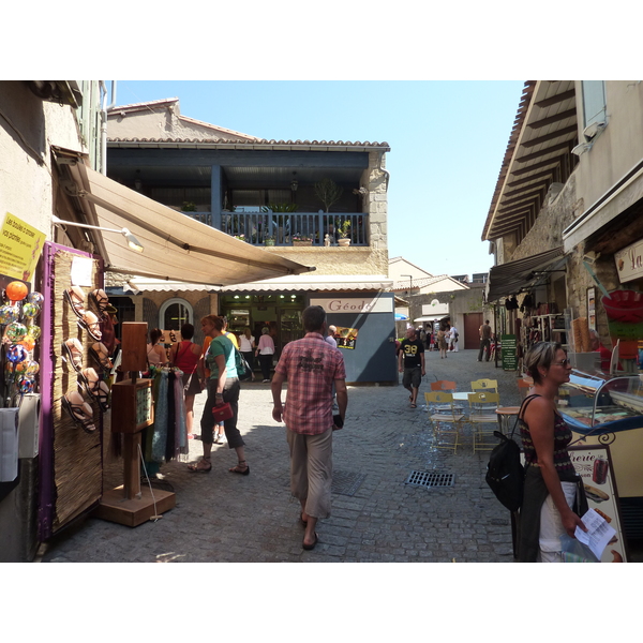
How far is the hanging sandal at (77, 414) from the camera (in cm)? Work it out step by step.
Endpoints: (65, 394), (95, 430)
Real size ~ 36.7 cm
Apparent size = sqrt((95 - 65)**2 + (430 - 394)**2) = 47 px
Focal length ~ 470 px
Depth = focal length * real size / apparent size = 470 * 36.7 / 47 = 367.0 cm
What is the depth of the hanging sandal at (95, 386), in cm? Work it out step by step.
Endpoints: (80, 372), (108, 408)
Real size ~ 38.2 cm
Apparent size = sqrt((108 - 80)**2 + (408 - 372)**2) = 46 px
Depth = focal length * real size / apparent size = 470 * 38.2 / 46 = 390.3 cm
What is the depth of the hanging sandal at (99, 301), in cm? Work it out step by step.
Endpoints: (99, 288), (99, 317)
Real size ~ 25.6 cm
Apparent size = 317 - 288 = 29 px
Depth = focal length * real size / apparent size = 470 * 25.6 / 29 = 414.9 cm
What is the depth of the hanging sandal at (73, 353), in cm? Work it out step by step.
Endpoints: (75, 338), (76, 372)
Real size ~ 26.9 cm
Apparent size = sqrt((76 - 75)**2 + (372 - 338)**2) = 34 px
Depth = focal length * real size / apparent size = 470 * 26.9 / 34 = 371.9 cm
